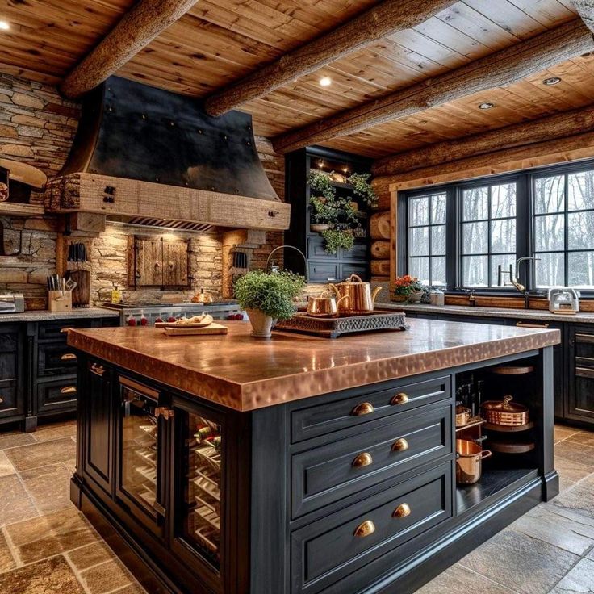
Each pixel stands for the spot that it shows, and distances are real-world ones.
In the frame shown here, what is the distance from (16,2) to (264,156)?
3.15 metres

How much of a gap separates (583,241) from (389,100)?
240 centimetres

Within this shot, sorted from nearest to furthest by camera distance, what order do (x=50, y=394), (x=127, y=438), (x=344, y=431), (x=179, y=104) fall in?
(x=344, y=431) < (x=127, y=438) < (x=50, y=394) < (x=179, y=104)

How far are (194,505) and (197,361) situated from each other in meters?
0.55

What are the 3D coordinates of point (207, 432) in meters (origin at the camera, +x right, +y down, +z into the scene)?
(-0.33, 0.50, 1.74)

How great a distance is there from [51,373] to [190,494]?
2748 mm

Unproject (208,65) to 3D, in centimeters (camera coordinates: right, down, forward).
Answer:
(-74, -192, 394)

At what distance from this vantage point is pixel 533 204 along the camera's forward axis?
16.8ft

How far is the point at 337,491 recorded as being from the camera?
63.6 inches

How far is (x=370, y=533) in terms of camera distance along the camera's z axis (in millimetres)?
1724

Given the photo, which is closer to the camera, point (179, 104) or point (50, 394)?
point (50, 394)

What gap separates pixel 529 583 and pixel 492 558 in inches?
7.4

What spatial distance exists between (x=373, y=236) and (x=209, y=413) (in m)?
5.30

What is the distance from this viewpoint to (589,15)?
2.42m

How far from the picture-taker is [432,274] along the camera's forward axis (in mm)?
6102

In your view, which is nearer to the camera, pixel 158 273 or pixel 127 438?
pixel 127 438

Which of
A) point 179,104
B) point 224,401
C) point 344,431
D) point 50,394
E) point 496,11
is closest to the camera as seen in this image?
point 224,401

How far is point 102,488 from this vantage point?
229 cm

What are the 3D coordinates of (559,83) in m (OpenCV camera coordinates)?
(2.25, -1.83, 4.06)

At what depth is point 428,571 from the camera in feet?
6.31

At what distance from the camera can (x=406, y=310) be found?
544cm

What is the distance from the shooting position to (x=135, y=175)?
4.24 m

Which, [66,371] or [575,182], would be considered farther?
[575,182]
